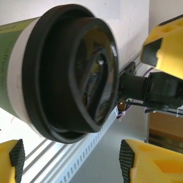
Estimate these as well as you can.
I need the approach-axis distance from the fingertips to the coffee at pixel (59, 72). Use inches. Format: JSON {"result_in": 0.5}
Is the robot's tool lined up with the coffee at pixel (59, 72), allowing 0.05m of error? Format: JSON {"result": true}
